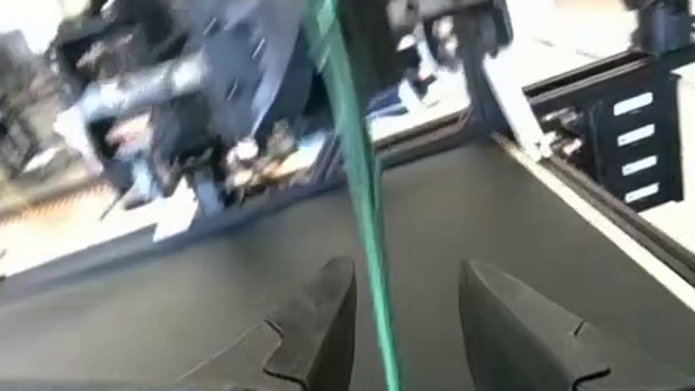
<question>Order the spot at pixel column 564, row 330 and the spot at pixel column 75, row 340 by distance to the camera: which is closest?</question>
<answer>spot at pixel column 564, row 330</answer>
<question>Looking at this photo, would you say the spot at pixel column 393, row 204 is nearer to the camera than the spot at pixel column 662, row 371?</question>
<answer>No.</answer>
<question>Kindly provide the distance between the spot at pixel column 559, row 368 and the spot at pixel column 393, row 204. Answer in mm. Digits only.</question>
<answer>485</answer>
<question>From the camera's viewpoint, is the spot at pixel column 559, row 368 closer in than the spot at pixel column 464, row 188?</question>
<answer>Yes.</answer>
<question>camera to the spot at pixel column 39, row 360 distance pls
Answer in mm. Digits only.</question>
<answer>500</answer>
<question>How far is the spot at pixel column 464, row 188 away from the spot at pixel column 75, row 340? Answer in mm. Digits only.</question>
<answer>419</answer>
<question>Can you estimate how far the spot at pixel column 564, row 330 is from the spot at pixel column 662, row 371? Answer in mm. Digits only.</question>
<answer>13</answer>
